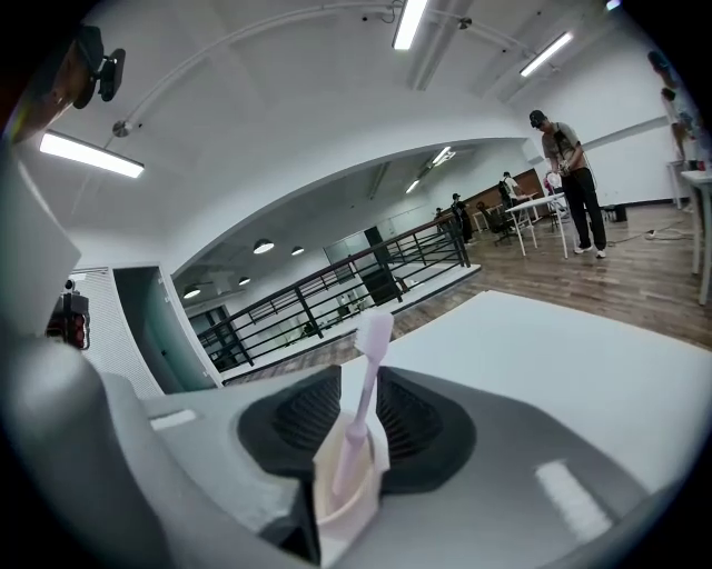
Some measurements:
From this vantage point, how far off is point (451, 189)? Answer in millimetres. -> About 5772 millimetres.
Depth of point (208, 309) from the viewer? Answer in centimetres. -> It's roughly 525.7 centimetres from the lens.
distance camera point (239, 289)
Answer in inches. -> Maybe 252.0 inches.
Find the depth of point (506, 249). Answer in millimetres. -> Looks like 2543 millimetres.
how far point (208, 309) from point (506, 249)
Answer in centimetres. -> Just about 925.1 centimetres.
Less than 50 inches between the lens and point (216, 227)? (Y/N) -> N
